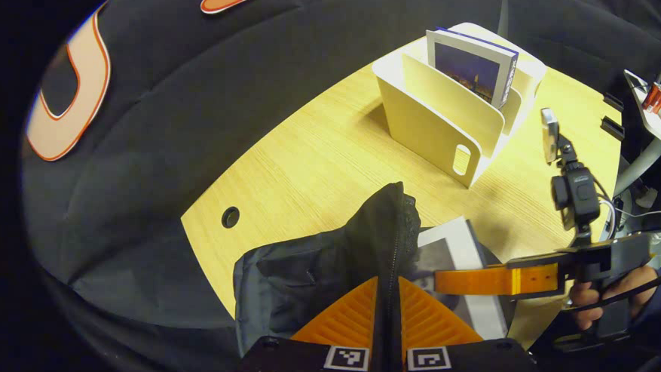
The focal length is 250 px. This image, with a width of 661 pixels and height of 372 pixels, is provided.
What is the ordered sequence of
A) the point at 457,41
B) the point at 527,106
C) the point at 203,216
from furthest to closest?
the point at 203,216, the point at 527,106, the point at 457,41

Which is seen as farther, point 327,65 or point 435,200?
point 327,65

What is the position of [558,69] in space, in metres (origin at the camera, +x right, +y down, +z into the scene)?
(1.014, -0.648, 0.611)

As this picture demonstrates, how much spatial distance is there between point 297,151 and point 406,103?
0.992 ft

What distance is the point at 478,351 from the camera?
5.3 cm

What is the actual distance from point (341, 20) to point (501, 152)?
20.81 inches

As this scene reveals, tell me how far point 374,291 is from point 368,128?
0.477 meters

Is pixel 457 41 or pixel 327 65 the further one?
pixel 327 65

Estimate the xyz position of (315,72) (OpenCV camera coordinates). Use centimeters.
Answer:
(-5.3, -33.6, 57.5)

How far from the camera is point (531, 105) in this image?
0.410 m

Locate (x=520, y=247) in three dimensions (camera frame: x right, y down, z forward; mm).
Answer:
(317, 123, 304)

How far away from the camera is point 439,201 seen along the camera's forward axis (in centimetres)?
40.1

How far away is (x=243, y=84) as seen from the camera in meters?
0.474

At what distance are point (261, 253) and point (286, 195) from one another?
0.561ft

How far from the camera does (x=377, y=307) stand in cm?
10.5

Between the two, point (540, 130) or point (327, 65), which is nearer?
point (540, 130)

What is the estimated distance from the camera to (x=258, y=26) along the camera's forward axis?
1.233 feet

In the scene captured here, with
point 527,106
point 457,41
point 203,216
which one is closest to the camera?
point 457,41

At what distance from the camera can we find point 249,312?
1.090 ft

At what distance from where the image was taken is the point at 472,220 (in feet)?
1.184

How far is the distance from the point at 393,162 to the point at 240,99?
0.380 metres

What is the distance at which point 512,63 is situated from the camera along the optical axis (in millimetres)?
235

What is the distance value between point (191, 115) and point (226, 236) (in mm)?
312
